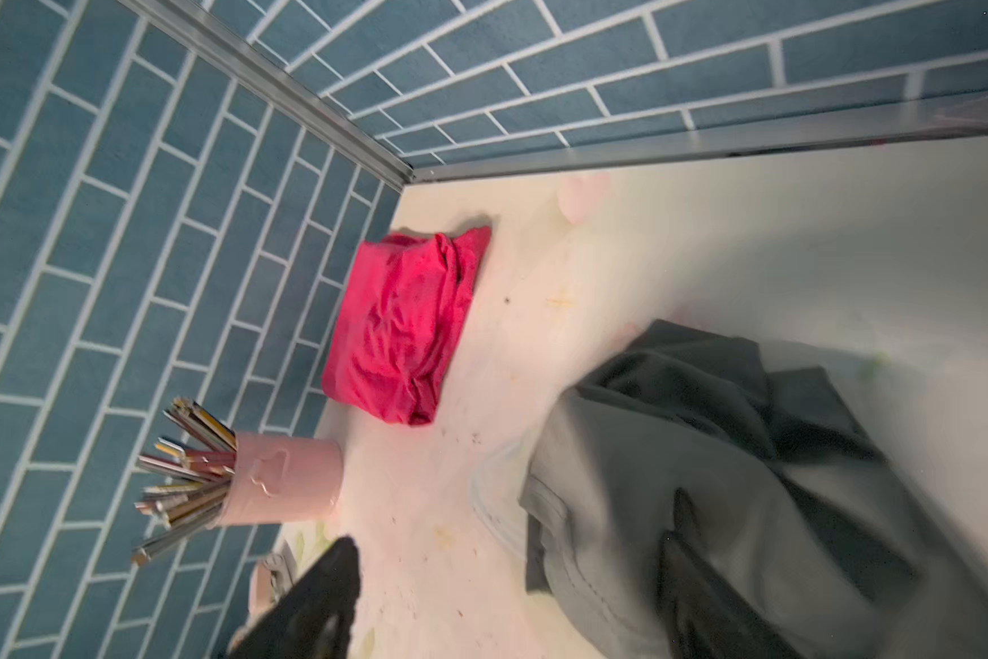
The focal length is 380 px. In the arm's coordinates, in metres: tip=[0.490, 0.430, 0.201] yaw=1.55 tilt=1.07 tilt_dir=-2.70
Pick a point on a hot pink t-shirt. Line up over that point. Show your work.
Hot pink t-shirt: at (402, 327)
Where the gripper would land: (693, 533)
Error right in the image ≈ -0.239 m
Error up in the image ≈ 0.180 m
Image right, in the arm's axes = (cos(yaw), sin(yaw)) = (cos(1.55), sin(1.55)) = (0.021, 1.000)
Image up, in the arm's axes = (-sin(yaw), cos(yaw)) = (-1.000, 0.021)
Move = error right · image right + error up · image up = -0.239 · (0.021, 1.000) + 0.180 · (-1.000, 0.021) = (-0.185, -0.235) m
Goal = tip + move = (0.490, 0.430) + (-0.185, -0.235) = (0.305, 0.195) m
Length of the move = √((-0.185)² + (-0.235)²) = 0.299 m
Lined up before moving (within 0.02 m)? 0.299 ≥ 0.02, so no
